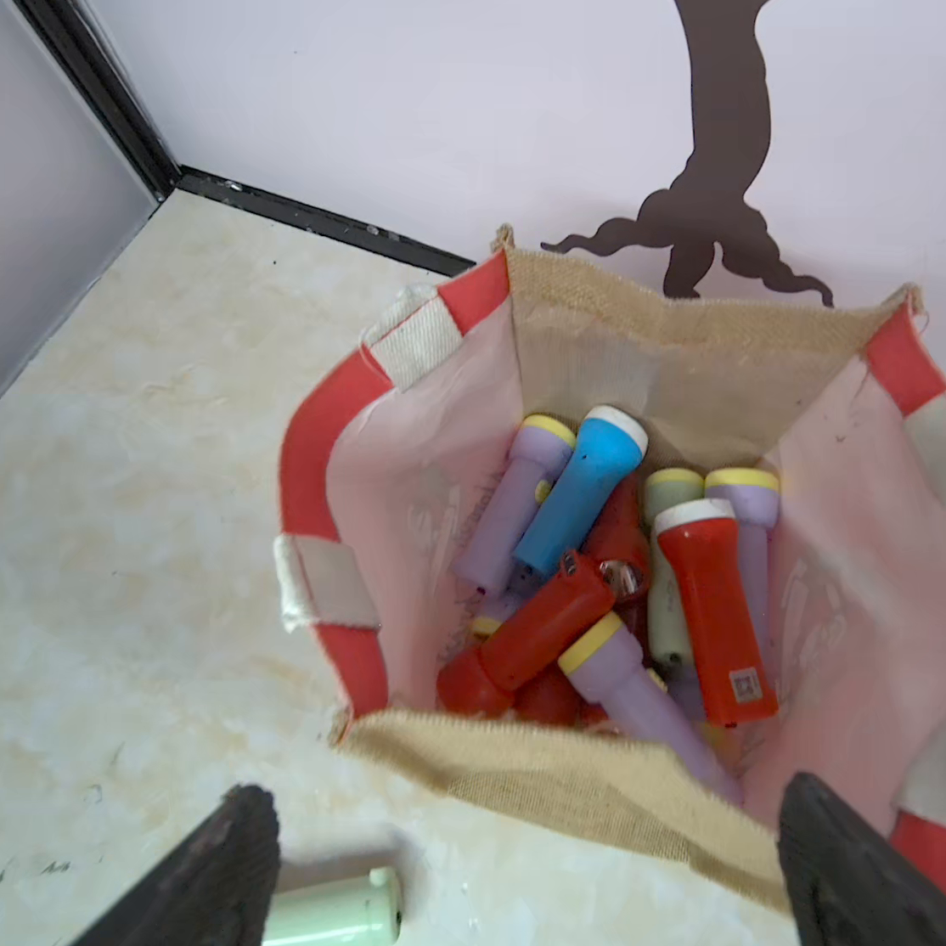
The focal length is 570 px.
Q: How far does the red flashlight seen at column 698, row 525 sit from the gripper fingertips (cm)?
A: 27.2 cm
